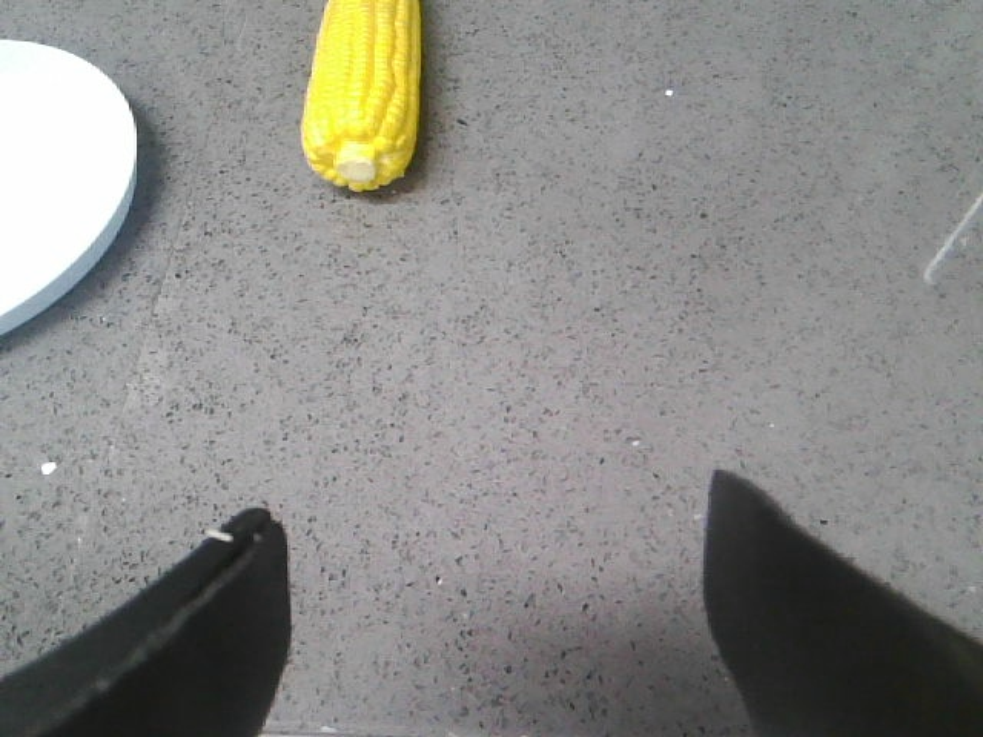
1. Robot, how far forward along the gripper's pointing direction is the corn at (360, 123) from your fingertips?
Roughly 0.232 m
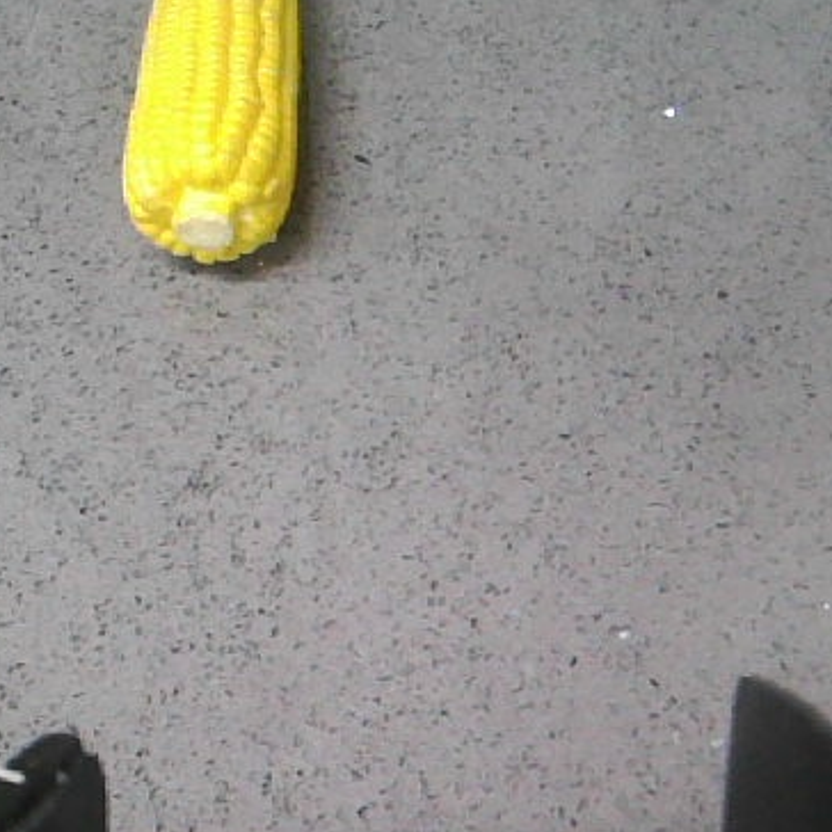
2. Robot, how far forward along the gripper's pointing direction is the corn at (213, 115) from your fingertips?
Roughly 0.242 m
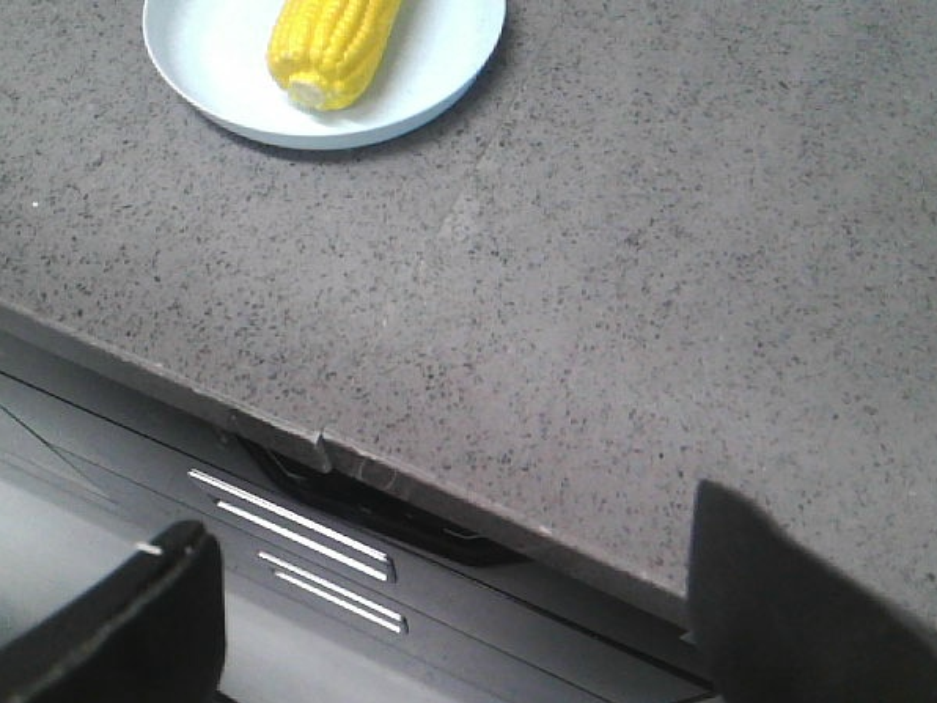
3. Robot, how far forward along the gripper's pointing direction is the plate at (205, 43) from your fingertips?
Roughly 0.340 m
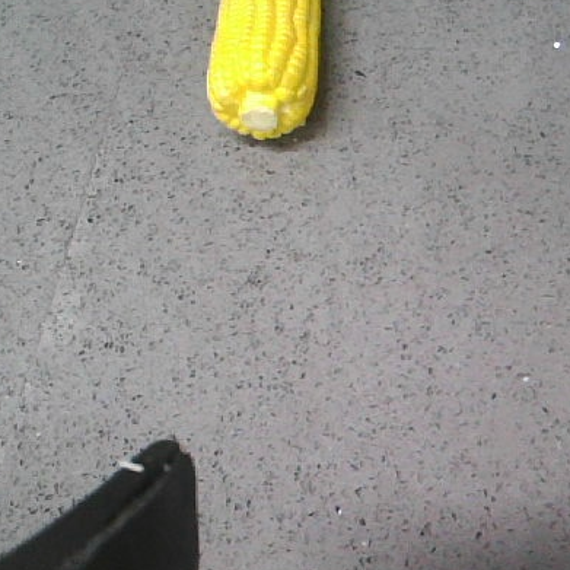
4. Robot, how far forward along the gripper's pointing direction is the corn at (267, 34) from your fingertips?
Roughly 0.245 m
